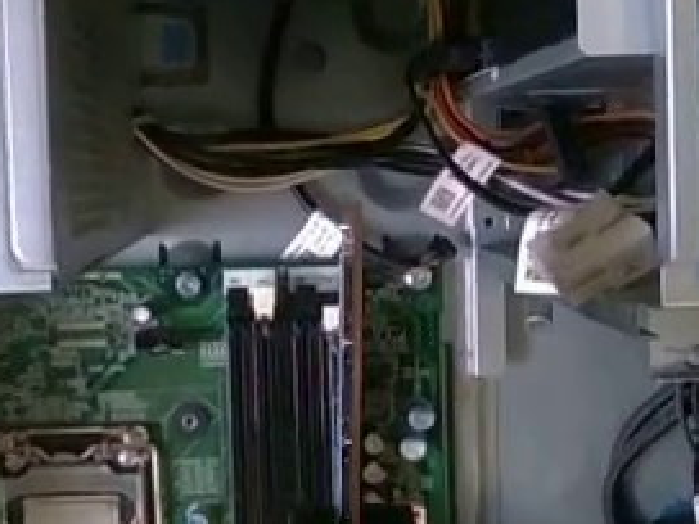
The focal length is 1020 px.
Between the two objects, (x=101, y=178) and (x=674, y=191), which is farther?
(x=101, y=178)

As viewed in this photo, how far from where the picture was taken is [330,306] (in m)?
0.32

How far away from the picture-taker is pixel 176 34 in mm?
320

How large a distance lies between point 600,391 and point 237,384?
0.407 feet

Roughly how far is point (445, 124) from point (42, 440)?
0.520 feet

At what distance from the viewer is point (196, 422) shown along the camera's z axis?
32.3 centimetres

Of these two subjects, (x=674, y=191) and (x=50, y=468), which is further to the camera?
(x=50, y=468)

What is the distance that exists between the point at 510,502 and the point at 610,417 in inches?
1.75

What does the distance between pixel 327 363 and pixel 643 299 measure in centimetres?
14.1

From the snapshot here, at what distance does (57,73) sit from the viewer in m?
0.18

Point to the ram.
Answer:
(350, 348)

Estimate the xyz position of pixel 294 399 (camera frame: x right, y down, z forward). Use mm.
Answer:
(-18, 43, 318)

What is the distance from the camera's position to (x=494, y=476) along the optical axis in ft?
1.15

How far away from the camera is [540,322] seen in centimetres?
34.6

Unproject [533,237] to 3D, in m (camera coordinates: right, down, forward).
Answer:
(0.040, -0.005, 0.226)

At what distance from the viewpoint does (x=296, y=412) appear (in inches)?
12.54

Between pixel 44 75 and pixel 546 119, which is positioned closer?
pixel 44 75

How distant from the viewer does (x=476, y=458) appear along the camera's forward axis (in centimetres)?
34.6
